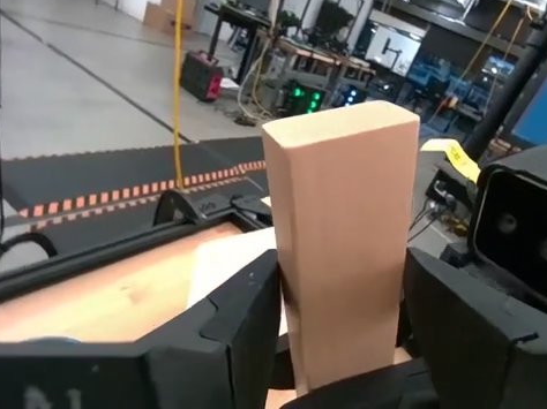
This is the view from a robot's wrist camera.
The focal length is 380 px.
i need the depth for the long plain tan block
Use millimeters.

88

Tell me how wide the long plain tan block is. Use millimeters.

32

